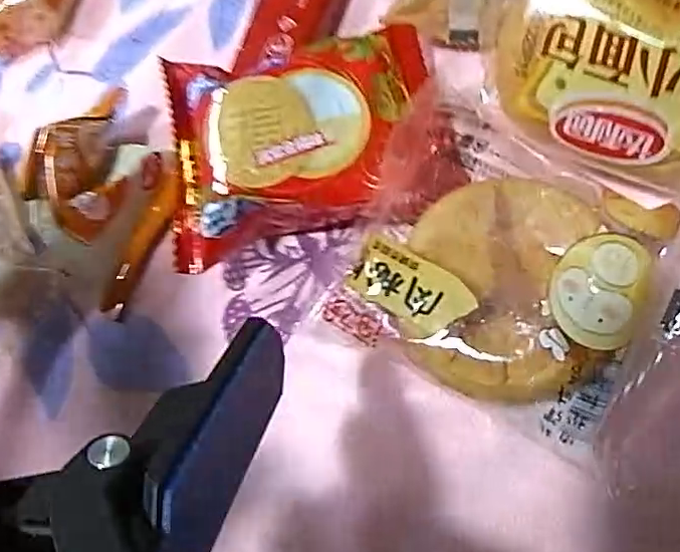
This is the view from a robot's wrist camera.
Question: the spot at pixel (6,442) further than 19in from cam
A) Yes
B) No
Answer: B) No

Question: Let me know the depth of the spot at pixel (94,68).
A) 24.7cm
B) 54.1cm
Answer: A) 24.7cm

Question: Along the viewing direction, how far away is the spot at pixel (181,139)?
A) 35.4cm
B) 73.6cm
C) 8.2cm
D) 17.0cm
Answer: D) 17.0cm

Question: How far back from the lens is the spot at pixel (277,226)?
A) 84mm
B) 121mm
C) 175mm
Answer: C) 175mm

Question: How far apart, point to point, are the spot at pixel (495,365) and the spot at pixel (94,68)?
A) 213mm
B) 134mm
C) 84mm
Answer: A) 213mm

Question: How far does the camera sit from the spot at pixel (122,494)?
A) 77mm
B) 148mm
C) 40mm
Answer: A) 77mm

